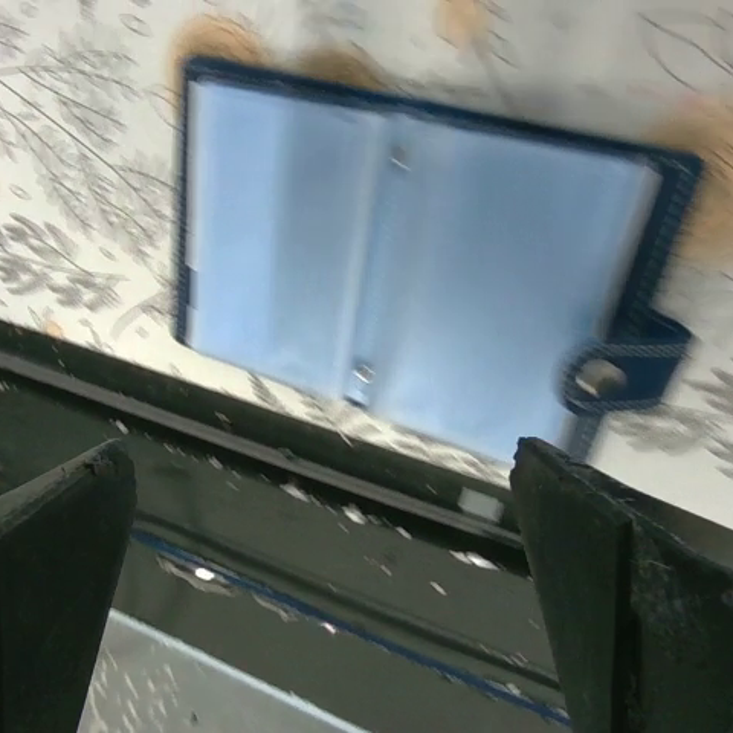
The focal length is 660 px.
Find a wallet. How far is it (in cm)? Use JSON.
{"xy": [426, 243], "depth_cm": 19.3}
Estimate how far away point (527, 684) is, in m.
0.257
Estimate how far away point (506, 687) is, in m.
0.261
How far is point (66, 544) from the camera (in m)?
0.110
